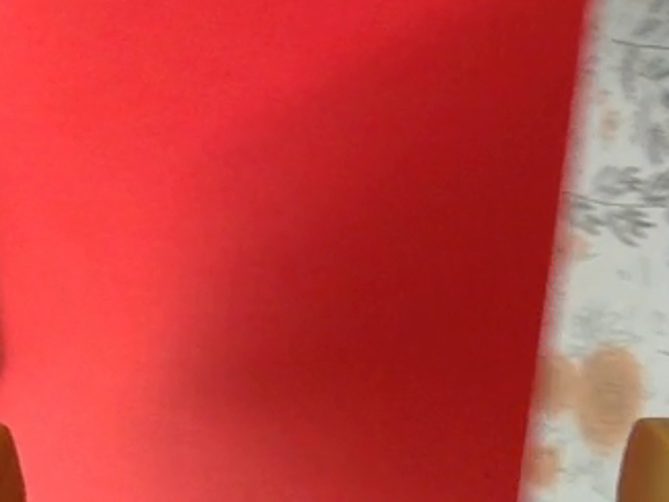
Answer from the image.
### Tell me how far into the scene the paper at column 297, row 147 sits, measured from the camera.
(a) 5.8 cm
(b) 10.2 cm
(b) 10.2 cm

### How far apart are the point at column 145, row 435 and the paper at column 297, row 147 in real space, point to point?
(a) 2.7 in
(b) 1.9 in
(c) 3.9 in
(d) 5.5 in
(b) 1.9 in

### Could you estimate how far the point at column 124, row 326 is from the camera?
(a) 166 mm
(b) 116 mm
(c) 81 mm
(b) 116 mm

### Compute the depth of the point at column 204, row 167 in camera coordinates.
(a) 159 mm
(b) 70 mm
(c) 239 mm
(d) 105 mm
(d) 105 mm

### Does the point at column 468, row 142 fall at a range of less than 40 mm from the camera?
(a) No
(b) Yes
(a) No

